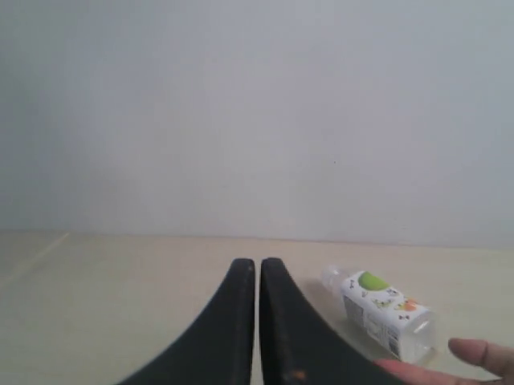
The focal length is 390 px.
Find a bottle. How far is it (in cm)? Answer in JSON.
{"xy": [400, 324], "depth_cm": 47.2}
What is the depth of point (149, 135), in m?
0.787
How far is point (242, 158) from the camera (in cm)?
73.2
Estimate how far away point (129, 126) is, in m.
0.793
